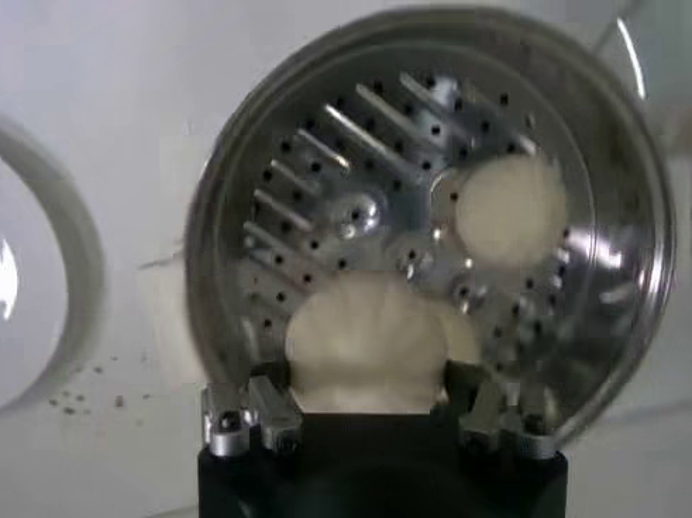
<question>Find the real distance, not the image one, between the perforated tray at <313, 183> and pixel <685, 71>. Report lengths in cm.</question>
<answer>about 42.2 centimetres</answer>
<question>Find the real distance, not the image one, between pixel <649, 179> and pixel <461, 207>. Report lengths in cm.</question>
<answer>about 11.2 centimetres</answer>
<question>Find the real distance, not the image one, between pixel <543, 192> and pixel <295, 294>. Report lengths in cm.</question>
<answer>about 18.4 centimetres</answer>
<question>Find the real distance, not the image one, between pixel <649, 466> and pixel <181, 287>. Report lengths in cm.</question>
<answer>about 64.0 centimetres</answer>
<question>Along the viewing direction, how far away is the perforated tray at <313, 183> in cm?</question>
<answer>about 32.4 centimetres</answer>
